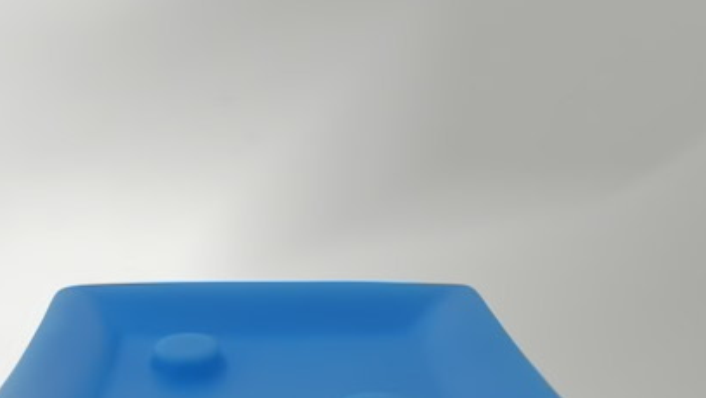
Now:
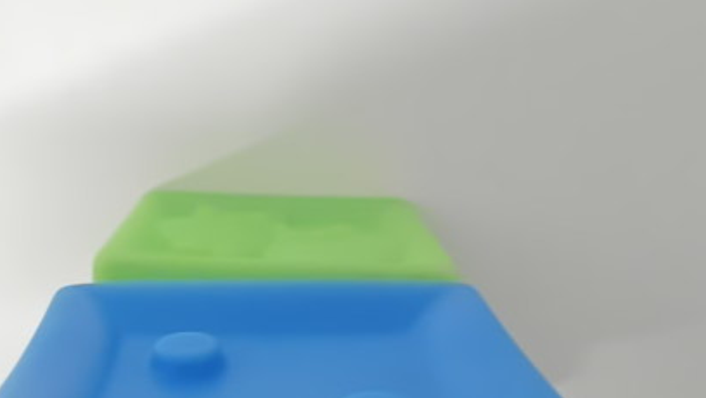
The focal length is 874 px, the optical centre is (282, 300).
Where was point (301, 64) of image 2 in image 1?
out of view
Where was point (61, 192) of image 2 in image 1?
out of view
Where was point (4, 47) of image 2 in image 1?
out of view
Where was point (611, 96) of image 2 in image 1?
out of view
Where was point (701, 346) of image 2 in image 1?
out of view
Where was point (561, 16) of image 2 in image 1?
out of view
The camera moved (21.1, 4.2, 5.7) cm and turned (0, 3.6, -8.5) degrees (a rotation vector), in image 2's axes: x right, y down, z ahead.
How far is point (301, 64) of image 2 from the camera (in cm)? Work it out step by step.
In image 1: out of view, so can't triangulate
Depth ~ 16.5 cm
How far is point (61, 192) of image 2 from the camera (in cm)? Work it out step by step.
In image 1: out of view, so can't triangulate
Depth ~ 17.3 cm
